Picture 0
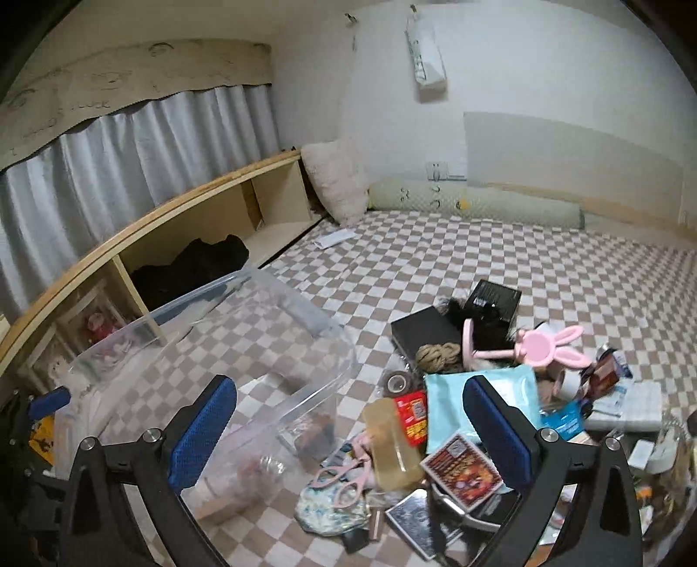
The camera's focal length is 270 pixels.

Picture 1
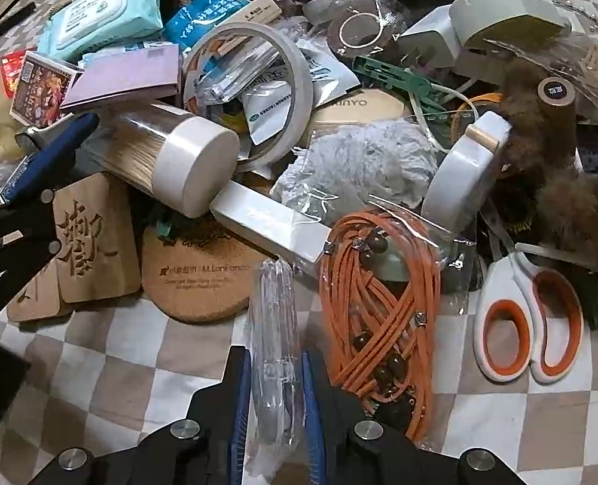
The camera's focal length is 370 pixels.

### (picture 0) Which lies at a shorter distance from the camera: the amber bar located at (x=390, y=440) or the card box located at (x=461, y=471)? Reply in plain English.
That's the card box.

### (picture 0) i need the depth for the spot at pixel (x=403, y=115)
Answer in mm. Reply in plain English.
854 mm.

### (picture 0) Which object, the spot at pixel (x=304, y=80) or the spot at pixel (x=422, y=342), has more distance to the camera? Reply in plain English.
The spot at pixel (x=304, y=80) lies farther out.

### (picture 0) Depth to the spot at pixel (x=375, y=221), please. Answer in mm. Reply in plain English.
That's 923 mm.

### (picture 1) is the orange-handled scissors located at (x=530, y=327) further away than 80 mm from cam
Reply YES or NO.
YES

